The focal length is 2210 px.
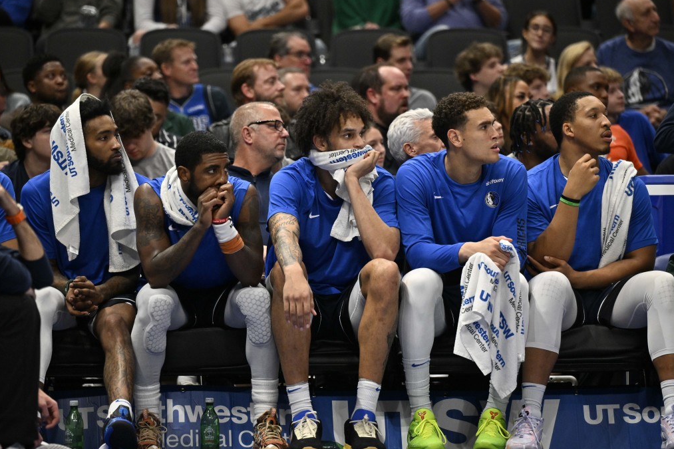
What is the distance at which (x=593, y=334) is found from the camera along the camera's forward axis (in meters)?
10.2

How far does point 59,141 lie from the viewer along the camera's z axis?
1053cm

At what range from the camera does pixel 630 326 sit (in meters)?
10.2

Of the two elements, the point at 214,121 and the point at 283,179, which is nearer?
the point at 283,179

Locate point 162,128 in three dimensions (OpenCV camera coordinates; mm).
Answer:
(-1133, -625, 14279)

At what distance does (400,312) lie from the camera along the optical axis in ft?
32.1

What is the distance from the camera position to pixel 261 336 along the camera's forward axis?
9.80m

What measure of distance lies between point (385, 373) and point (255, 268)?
0.91 metres

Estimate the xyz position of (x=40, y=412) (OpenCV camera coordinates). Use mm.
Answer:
(-1141, 725, 8497)

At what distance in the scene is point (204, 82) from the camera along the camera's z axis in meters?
17.0

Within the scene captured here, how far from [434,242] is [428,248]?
0.83ft

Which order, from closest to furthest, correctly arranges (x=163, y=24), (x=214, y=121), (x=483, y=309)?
(x=483, y=309)
(x=214, y=121)
(x=163, y=24)

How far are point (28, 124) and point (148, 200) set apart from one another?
177 centimetres

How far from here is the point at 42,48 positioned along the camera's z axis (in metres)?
18.2

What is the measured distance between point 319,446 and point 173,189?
150 cm

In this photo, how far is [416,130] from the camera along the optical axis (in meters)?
12.0

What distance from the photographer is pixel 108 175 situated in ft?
35.2

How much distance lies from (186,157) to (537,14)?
7831 millimetres

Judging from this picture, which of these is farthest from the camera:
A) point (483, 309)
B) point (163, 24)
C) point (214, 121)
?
point (163, 24)

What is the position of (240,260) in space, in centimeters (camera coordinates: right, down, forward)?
(-43, 16, 983)

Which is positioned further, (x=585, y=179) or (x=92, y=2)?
(x=92, y=2)

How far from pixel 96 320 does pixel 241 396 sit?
0.76 m
